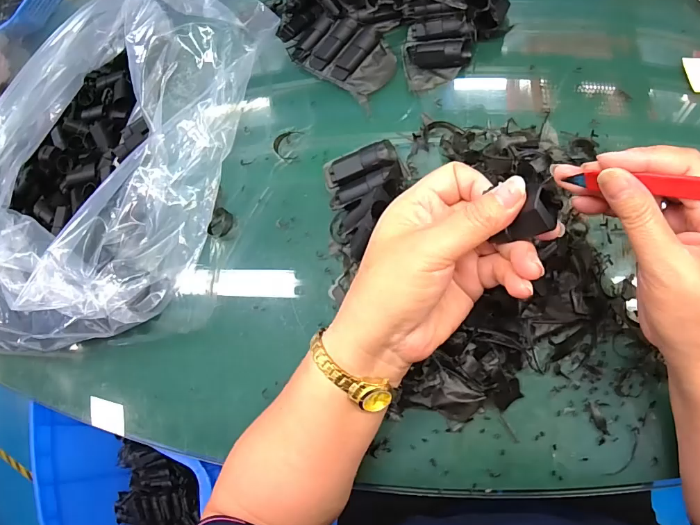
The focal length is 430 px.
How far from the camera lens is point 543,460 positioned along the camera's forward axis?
27.7 cm

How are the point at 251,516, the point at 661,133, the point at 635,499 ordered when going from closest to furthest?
the point at 251,516 → the point at 635,499 → the point at 661,133

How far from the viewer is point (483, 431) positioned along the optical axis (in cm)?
29.7

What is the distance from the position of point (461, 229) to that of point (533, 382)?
0.159 m

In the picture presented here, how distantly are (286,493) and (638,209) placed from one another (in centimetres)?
27.8

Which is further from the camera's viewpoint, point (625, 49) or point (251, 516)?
point (625, 49)

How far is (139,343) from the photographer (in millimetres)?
412

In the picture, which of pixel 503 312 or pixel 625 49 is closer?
pixel 503 312

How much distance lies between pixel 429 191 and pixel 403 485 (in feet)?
0.749

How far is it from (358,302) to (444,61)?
25.9 centimetres

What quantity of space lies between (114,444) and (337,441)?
75.4cm

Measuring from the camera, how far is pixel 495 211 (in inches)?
8.15

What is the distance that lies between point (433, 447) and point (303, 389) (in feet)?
0.414

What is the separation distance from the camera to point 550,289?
11.45 inches

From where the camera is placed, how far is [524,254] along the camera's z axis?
0.201m

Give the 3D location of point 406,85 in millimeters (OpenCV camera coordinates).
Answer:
(46, -169, 383)

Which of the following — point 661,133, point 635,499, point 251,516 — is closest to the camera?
point 251,516

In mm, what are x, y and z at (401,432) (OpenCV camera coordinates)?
(36, 133, 315)

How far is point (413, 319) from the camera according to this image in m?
0.221

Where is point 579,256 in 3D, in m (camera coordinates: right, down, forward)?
(0.170, -0.006, 0.287)

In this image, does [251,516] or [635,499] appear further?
[635,499]

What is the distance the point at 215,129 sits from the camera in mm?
391

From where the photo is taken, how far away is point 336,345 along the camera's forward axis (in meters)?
0.238
